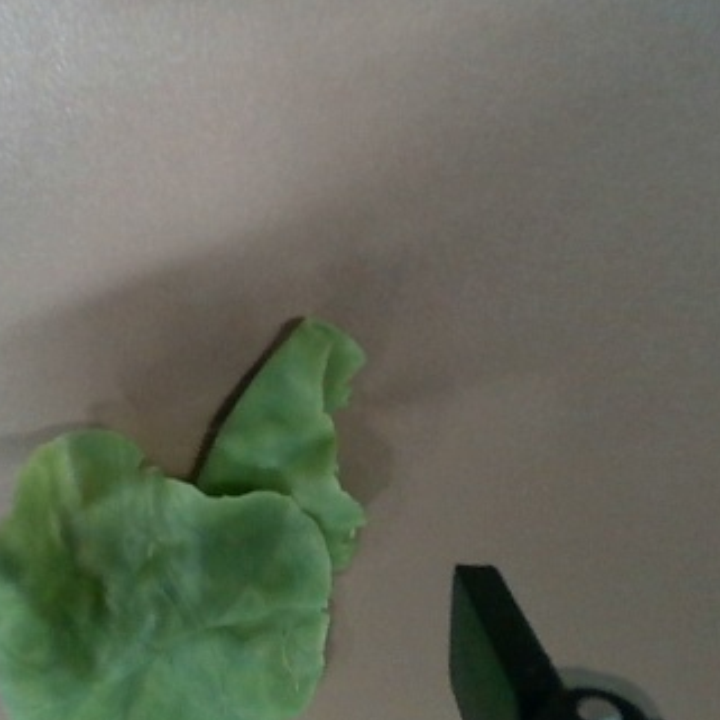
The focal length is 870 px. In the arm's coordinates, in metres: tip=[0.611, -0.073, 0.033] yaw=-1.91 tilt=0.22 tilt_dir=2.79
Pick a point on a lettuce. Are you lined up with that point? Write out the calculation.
Lettuce: pixel (180, 593)
Going straight down, the gripper lands at: (203, 533)
Gap right in the image ≈ -0.005 m
Gap up in the image ≈ -0.016 m
Image right, in the arm's axes = (cos(yaw), sin(yaw)) = (cos(-1.91), sin(-1.91)) = (-0.333, -0.943)
Image up, in the arm's axes = (-sin(yaw), cos(yaw)) = (0.943, -0.333)
Move = gap right × image right + gap up × image up = -0.005 × (-0.333, -0.943) + (-0.016) × (0.943, -0.333) = (-0.013, 0.010) m
New position = tip + move = (0.611, -0.073) + (-0.013, 0.010) = (0.598, -0.063) m
Distance to move = √((-0.013)² + 0.010²) = 0.016 m
Lined up (within 0.02 m)? 0.016 < 0.02, so yes
